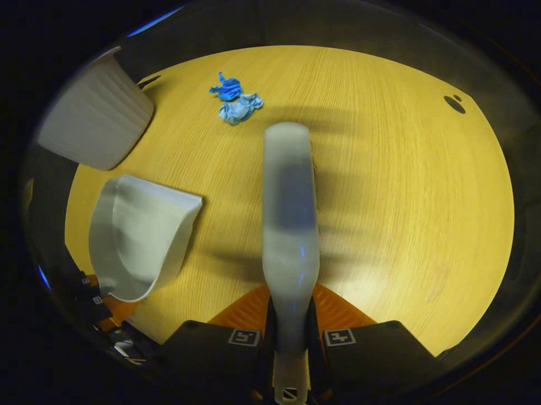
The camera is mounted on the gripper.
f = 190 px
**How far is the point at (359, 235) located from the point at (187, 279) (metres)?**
0.197 metres

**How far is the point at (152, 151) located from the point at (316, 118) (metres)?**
0.258 metres

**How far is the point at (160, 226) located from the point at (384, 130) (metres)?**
0.319 metres

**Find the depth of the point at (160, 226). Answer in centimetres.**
20.4 centimetres

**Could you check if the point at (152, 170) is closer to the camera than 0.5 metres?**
yes

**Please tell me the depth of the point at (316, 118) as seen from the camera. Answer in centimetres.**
19.8 centimetres

